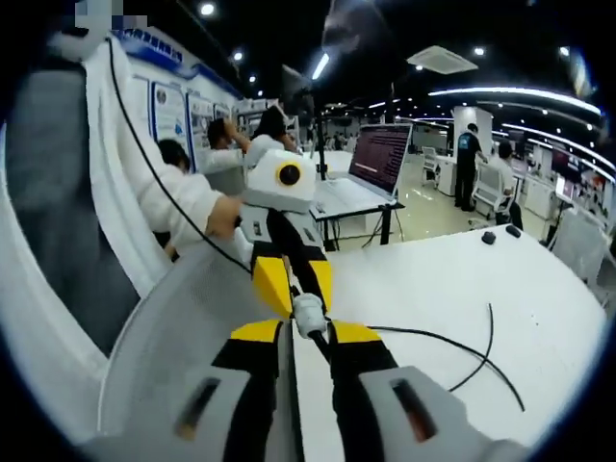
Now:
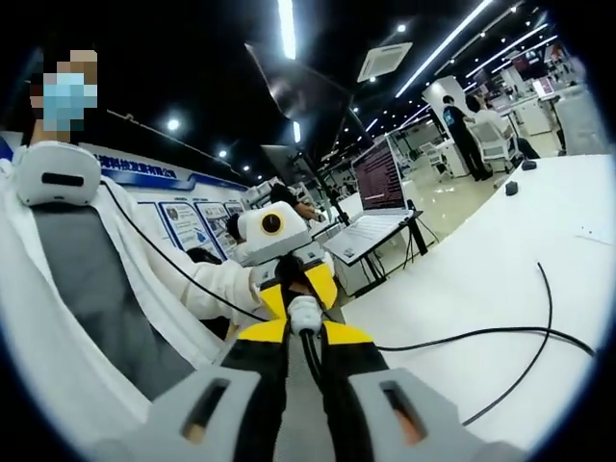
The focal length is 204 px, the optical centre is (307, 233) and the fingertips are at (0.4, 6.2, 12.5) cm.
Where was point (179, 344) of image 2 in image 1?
[125, 257]
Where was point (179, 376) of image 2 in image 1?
[120, 301]
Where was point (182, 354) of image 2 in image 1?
[126, 271]
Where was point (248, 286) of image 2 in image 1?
[211, 211]
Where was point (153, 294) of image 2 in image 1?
[112, 187]
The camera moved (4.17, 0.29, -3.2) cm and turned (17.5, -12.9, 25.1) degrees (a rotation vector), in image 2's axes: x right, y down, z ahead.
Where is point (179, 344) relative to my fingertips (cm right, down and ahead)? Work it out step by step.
Match in image 1: (125, 257)
Lens distortion: too large to triangulate
Depth ≈ 20.4 cm
Right of the camera ≈ -17.4 cm
Down from the camera ≈ 15.0 cm
Offset = (right, down, depth) − fingertips = (-17.4, 15.0, 20.4) − (0.4, 6.2, 12.5) = (-17.8, 8.8, 7.9) cm
Is that point where the fingertips would close? no
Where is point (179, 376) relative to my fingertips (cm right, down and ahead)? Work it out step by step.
Match in image 1: (120, 301)
Lens distortion: too large to triangulate
Depth ≈ 16.3 cm
Right of the camera ≈ -15.6 cm
Down from the camera ≈ 17.5 cm
Offset = (right, down, depth) − fingertips = (-15.6, 17.5, 16.3) − (0.4, 6.2, 12.5) = (-16.0, 11.3, 3.8) cm
Is that point where the fingertips would close? no
